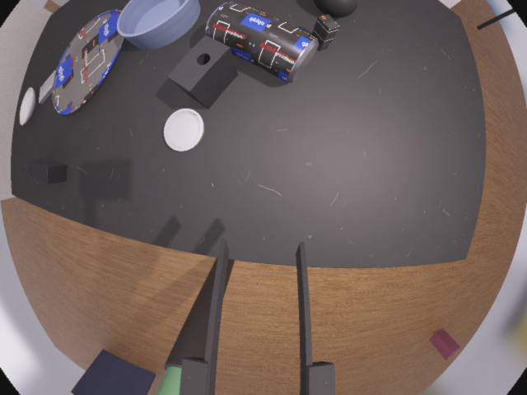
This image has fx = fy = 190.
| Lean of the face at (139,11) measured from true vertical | 4° |
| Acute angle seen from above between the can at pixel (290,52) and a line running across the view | 33° |
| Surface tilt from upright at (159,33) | 2° |
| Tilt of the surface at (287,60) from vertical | 45° |
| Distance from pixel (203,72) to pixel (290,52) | 9 centimetres |
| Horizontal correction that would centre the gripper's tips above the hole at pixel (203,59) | 17 centimetres |
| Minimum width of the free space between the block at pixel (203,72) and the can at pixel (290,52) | 1 centimetre |
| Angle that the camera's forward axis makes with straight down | 9° |
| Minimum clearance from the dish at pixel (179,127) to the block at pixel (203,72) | 1 centimetre |
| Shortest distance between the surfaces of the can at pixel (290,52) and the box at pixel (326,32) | 2 centimetres |
